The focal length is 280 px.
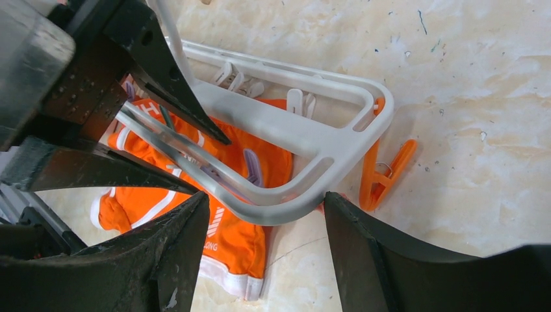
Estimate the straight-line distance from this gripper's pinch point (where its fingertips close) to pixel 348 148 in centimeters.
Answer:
5.3

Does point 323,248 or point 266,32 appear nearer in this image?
point 323,248

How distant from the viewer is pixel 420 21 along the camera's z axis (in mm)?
222

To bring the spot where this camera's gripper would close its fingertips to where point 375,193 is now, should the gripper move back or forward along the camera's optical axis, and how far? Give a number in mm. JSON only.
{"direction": "forward", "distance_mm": 52}

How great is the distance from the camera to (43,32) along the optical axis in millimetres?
99

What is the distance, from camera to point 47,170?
0.113 m

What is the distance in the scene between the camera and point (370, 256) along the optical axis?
8.2 centimetres

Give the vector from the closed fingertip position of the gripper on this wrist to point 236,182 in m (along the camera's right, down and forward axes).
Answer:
(-0.019, -0.006, 0.015)

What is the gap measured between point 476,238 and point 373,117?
3.80 inches

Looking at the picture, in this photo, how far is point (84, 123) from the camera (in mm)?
151

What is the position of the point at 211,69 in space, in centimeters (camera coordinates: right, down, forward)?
(-7.4, -10.1, 32.1)

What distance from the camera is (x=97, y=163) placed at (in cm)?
13.8

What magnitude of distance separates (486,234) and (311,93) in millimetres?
158

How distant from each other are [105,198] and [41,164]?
0.912 feet

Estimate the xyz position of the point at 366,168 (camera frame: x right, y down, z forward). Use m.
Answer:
(0.063, 0.007, 0.195)

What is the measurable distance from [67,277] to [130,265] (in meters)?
0.021

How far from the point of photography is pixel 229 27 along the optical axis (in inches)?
13.70

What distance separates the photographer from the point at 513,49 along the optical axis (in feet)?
0.606

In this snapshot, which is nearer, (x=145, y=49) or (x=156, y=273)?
(x=156, y=273)

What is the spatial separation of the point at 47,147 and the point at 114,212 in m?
0.261

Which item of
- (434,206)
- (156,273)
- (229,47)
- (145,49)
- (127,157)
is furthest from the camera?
(229,47)

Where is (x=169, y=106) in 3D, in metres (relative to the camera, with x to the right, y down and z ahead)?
(-0.067, -0.032, 0.177)

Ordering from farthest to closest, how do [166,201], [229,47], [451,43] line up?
[229,47] → [166,201] → [451,43]

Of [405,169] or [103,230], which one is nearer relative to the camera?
[405,169]

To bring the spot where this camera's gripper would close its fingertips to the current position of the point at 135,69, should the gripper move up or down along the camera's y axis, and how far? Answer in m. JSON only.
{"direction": "up", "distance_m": 0.066}

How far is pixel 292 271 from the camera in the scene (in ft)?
0.737

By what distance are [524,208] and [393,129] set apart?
0.299ft
